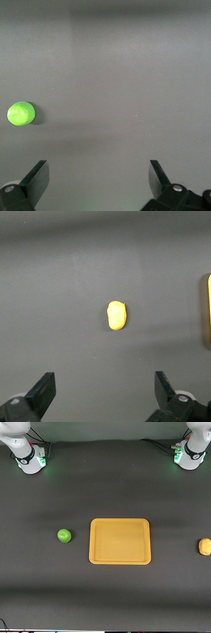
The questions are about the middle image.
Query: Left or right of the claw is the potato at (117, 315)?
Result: Hmm, right.
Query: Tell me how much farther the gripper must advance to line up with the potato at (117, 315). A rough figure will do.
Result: 15 in from the fingertips.
